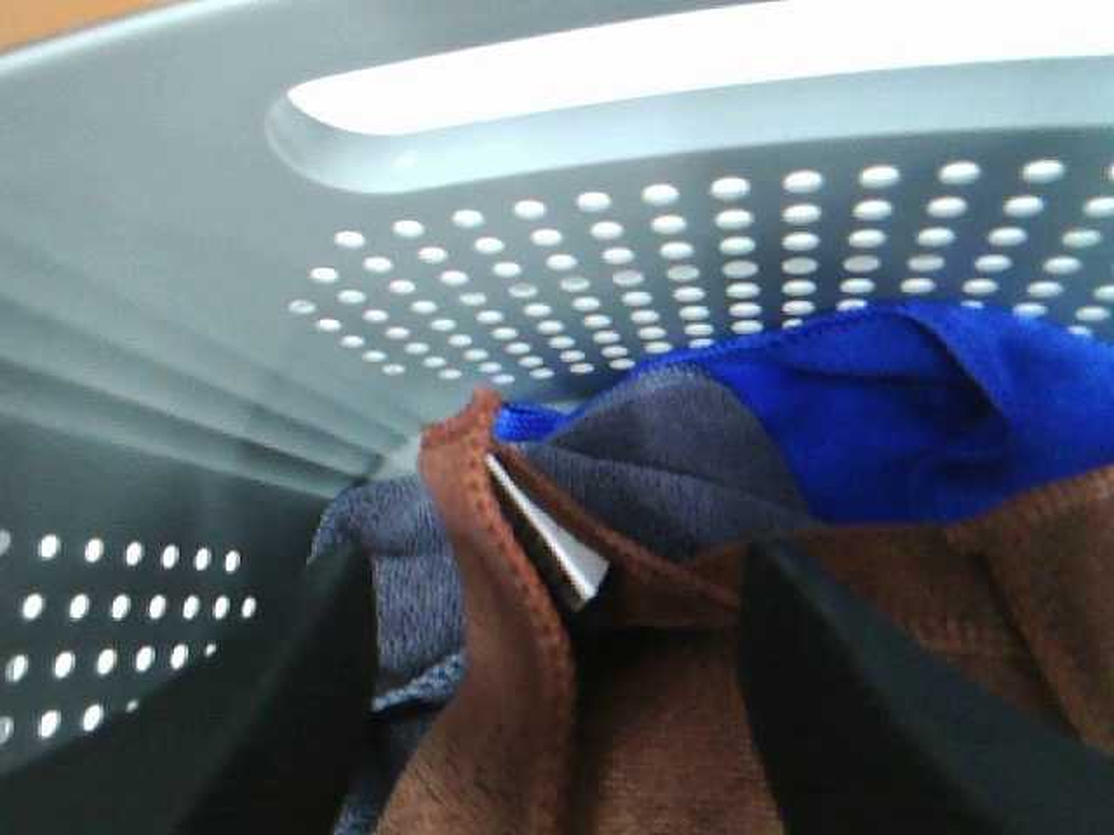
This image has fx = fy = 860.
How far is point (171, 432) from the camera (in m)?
0.179
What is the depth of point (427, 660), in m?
0.178
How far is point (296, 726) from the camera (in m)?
0.090
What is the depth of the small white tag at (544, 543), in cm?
14.2
